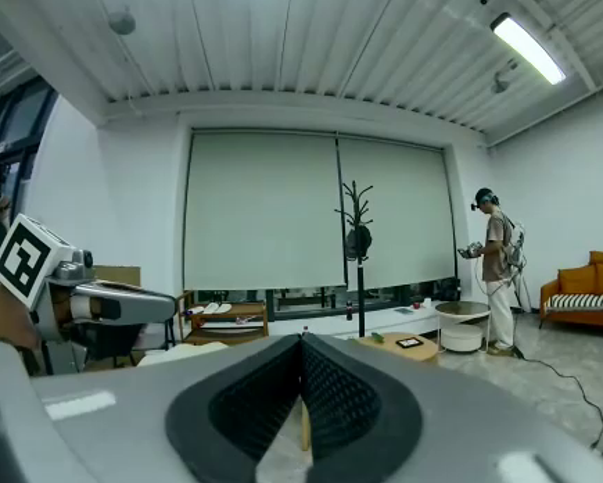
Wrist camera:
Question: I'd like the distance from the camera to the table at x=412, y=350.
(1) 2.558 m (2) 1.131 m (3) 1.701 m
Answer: (2) 1.131 m

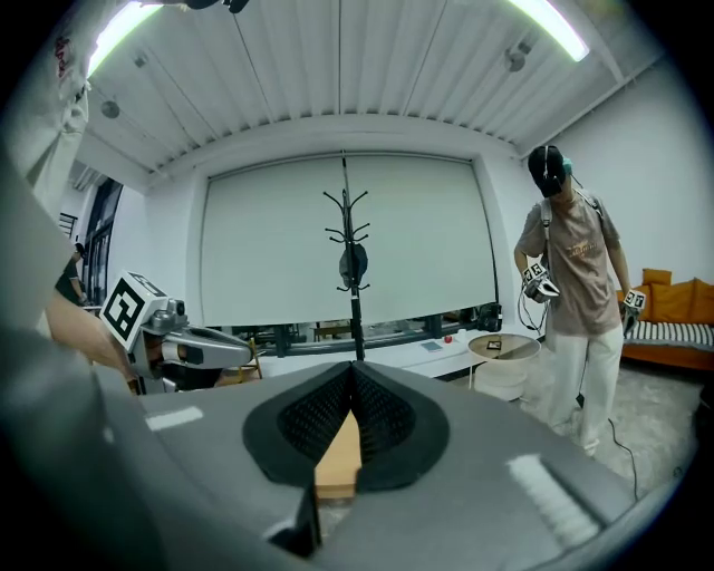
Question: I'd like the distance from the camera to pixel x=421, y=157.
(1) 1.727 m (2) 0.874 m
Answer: (1) 1.727 m

